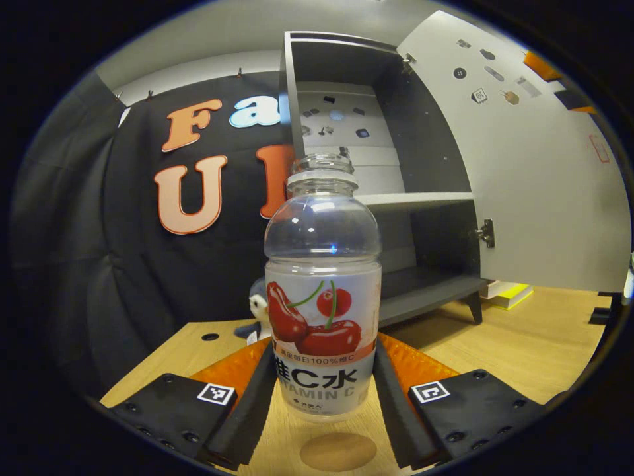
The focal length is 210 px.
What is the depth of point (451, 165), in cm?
41.2
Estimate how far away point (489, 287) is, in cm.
38.2
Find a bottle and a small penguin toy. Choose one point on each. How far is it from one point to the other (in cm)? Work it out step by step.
Bottle: at (321, 232), depth ≈ 9.3 cm
Small penguin toy: at (257, 299), depth ≈ 32.2 cm
Gap across the image ≈ 15.3 cm
Depth gap = 32.2 - 9.3 = 22.9 cm
Distance = sqrt(gap across the image^2 + depth gap^2) = sqrt(15.3^2 + 22.9^2) = 27.5 cm
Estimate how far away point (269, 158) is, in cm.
70.4
